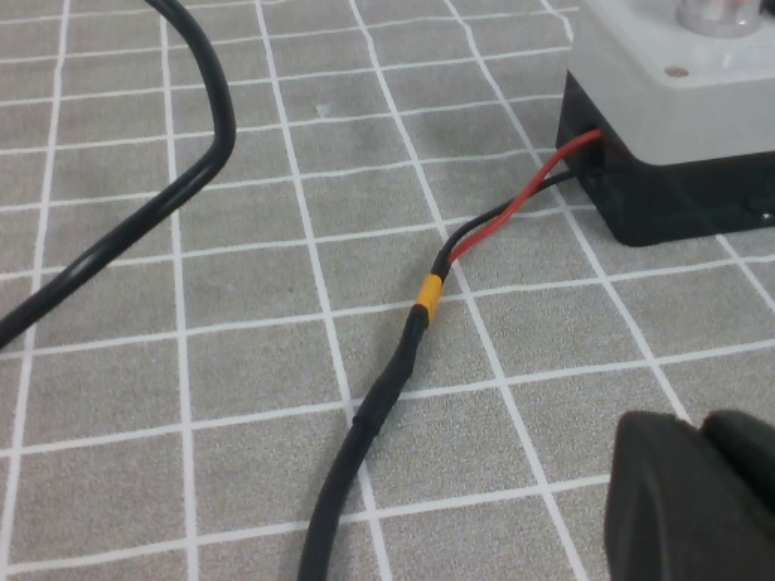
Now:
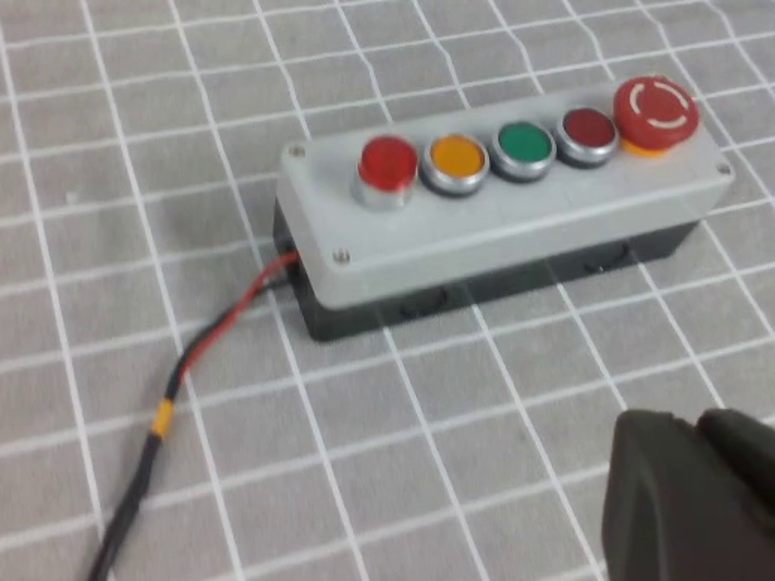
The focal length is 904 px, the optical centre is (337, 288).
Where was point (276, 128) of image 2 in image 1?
[551, 59]
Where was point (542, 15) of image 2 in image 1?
out of view
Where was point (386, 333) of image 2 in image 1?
[721, 239]
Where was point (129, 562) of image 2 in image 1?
[388, 456]
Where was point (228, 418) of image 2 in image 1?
[512, 312]
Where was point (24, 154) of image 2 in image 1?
[273, 79]
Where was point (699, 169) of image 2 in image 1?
out of view
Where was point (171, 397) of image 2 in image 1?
[439, 275]
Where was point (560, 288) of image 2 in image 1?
out of view
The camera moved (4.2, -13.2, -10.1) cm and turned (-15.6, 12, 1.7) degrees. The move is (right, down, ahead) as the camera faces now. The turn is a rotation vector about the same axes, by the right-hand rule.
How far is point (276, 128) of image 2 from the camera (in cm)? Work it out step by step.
Match in image 1: (551, 59)
Lens distortion: small
Corrected for the turn = (551, 59) rotated by (15.6, -12, -1.7) degrees = (359, -224)
Parallax in y = -224 - 128 = -352 px
Pixels from centre = -224 - 288 = -512 px
Depth = (focal length * move down - pixels from centre * move ahead) / parallax = (904 * (-13.2) - (-512) * (-10.1)) / (-352) = (-11932.8 - 5171.2) / (-352) = -17104 / (-352) = 48.6 cm
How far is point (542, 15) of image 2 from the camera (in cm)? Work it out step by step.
Match in image 1: out of view, so can't triangulate
Estimated depth ≈ 56.2 cm
